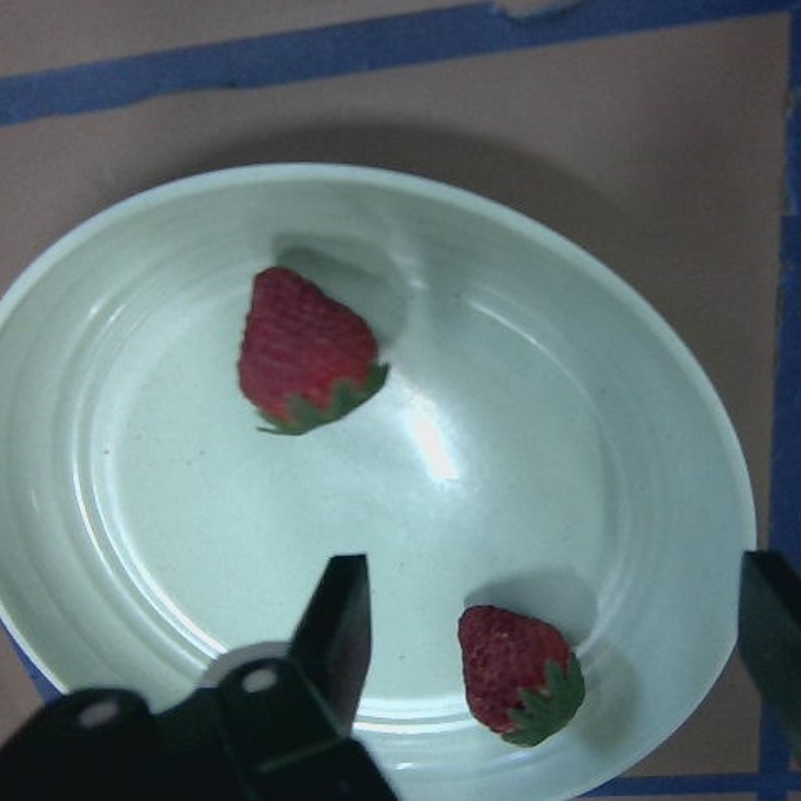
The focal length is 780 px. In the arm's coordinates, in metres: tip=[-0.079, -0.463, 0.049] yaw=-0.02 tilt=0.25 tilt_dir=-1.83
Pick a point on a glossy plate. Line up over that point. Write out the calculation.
Glossy plate: pixel (543, 466)
Where the gripper would land: (558, 465)
Offset right in the image: about -0.003 m
Offset up in the image: about -0.001 m
Image right, in the arm's axes = (cos(yaw), sin(yaw)) = (cos(-0.02), sin(-0.02)) = (1.000, -0.020)
Image up, in the arm's axes = (-sin(yaw), cos(yaw)) = (0.020, 1.000)
Move = offset right * image right + offset up * image up = -0.003 * (1.000, -0.020) + (-0.001) * (0.020, 1.000) = (-0.003, -0.001) m
Goal = tip + move = (-0.079, -0.463) + (-0.003, -0.001) = (-0.082, -0.464) m
Distance to move = sqrt((-0.003)^2 + (-0.001)^2) = 0.003 m
Lined up already (within 0.02 m)? 0.003 < 0.02, so yes
